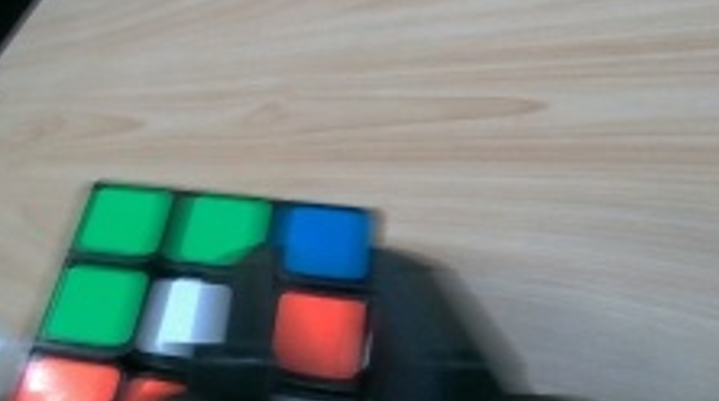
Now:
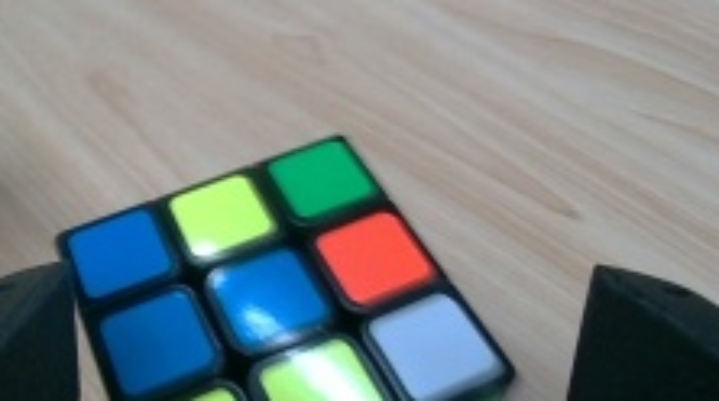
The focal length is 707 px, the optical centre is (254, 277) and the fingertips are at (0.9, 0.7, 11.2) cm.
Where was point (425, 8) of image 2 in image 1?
[349, 18]
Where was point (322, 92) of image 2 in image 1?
[291, 139]
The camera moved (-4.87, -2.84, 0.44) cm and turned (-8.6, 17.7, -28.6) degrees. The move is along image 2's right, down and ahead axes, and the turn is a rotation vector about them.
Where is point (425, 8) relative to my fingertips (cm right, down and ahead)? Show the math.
Match in image 1: (349, 18)
Lens distortion: small
Without the rotation = (349, 18) rotated by (8.6, -17.7, 28.6) degrees = (282, -71)
Disparity in x = 282 − 425 = -143 px
Pixels from centre = 282 − 254 = 28 px
Depth = (focal length × move right − pixels from centre × move ahead) ÷ disparity = (707 × (-4.87) − 28 × 0.44) ÷ (-143) = (-3443.09 − 12.32) ÷ (-143) = -3455.41 ÷ (-143) = 24.2 cm
Right of the camera = (x − centre x) × depth ÷ focal length = (425 − 254) × 24.2 ÷ 707 = 5.9 cm
Down from the camera = (y − centre y) × depth ÷ focal length = (8 − 277) × 24.2 ÷ 707 = -9.2 cm
From the fingertips = (right, down, depth) − fingertips = (5.9, -9.2, 24.2) − (0.9, 0.7, 11.2) = (5.0, -9.9, 13.0) cm
If I closed now, would that point be between the fingertips? no
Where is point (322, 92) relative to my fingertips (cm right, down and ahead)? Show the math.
Match in image 1: (291, 139)
Lens distortion: small
Without the rotation = (291, 139) rotated by (8.6, -17.7, 28.6) degrees = (169, 7)
Disparity in x = 169 − 322 = -153 px
Pixels from centre = 169 − 254 = -85 px
Depth = (focal length × move right − pixels from centre × move ahead) ÷ disparity = (707 × (-4.87) − (-85) × 0.44) ÷ (-153) = (-3443.09 − (-37.4)) ÷ (-153) = -3405.69 ÷ (-153) = 22.3 cm
Right of the camera = (x − centre x) × depth ÷ focal length = (322 − 254) × 22.3 ÷ 707 = 2.1 cm
Down from the camera = (y − centre y) × depth ÷ focal length = (92 − 277) × 22.3 ÷ 707 = -5.8 cm
From the fingertips = (right, down, depth) − fingertips = (2.1, -5.8, 22.3) − (0.9, 0.7, 11.2) = (1.2, -6.5, 11.1) cm
If I closed now, would that point be between the fingertips? no
